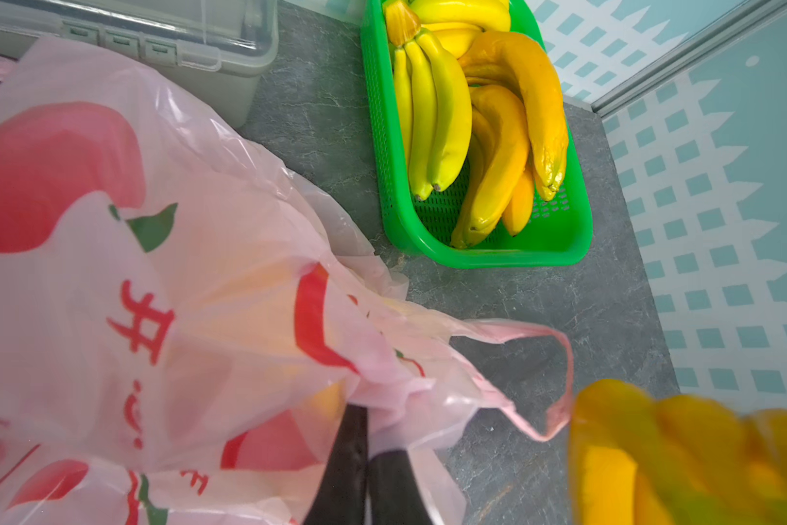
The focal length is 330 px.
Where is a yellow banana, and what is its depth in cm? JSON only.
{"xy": [453, 119], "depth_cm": 33.4}
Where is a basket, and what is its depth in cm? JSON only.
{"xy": [553, 241], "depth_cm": 39.6}
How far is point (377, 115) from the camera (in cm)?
35.9
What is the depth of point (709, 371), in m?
0.549
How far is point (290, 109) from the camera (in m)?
0.363
